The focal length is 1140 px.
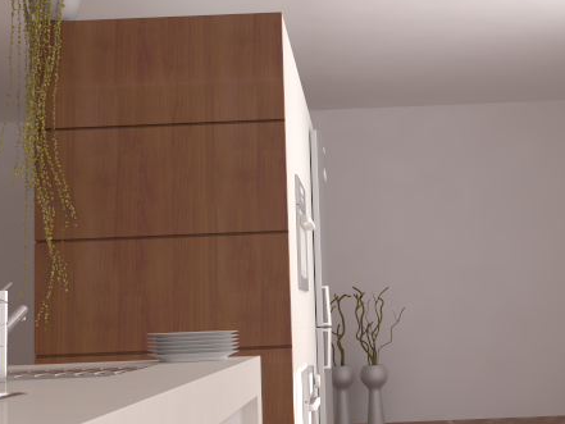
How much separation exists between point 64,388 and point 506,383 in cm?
707

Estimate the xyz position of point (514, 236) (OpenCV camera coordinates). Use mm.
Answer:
(1778, 187, 8645)

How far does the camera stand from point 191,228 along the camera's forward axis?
13.3ft

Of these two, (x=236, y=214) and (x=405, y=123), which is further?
(x=405, y=123)

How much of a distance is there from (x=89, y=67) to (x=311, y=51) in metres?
2.91

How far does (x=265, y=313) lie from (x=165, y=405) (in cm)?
236

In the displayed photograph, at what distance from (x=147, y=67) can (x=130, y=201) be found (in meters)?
0.49

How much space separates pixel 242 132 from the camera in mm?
4074

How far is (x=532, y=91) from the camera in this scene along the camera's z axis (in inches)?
328

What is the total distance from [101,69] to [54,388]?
2417mm

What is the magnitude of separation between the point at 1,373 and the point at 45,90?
2054 mm

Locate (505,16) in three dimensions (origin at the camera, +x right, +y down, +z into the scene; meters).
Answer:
(1.23, -1.08, 6.14)

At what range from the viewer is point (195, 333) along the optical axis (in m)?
2.87

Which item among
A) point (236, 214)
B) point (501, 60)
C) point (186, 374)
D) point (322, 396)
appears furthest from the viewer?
point (501, 60)

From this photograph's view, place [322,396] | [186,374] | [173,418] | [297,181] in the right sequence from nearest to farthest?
[173,418]
[186,374]
[297,181]
[322,396]

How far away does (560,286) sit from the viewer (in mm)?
8584

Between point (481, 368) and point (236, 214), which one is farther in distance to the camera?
point (481, 368)

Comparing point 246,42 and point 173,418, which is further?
point 246,42

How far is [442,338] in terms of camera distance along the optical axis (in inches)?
339

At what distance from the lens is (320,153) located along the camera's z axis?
6.18 meters

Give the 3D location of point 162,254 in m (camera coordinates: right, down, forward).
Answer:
(-0.42, 0.15, 4.05)

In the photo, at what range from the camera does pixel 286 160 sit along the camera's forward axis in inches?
160

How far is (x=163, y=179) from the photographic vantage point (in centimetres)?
408
